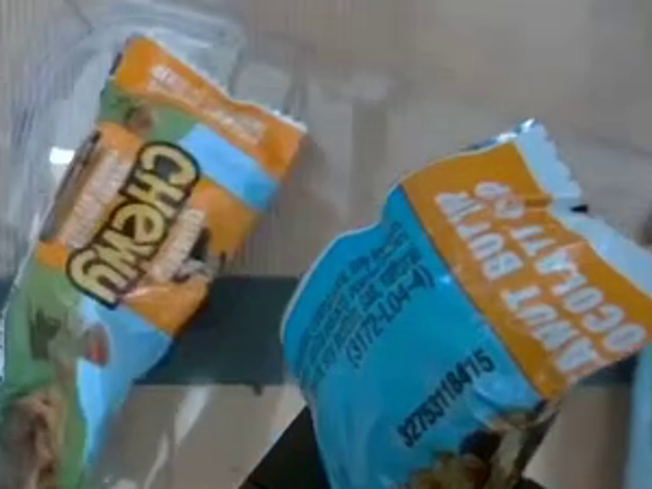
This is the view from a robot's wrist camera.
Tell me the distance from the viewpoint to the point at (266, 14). ~15.7 centimeters
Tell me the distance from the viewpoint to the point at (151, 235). ~13.3 centimeters
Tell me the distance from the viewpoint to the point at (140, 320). ~13.0 centimeters
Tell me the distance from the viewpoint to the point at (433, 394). ~6.1 centimeters
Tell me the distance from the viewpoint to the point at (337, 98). ~16.2 centimeters
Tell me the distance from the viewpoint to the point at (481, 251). ~6.4 centimeters
